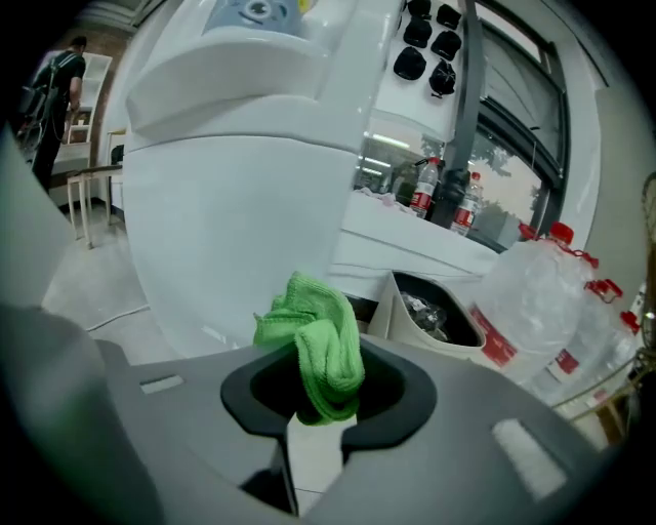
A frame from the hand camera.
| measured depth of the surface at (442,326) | 32.5 centimetres. |
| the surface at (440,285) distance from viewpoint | 40.9 centimetres. |
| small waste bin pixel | (431,309) |
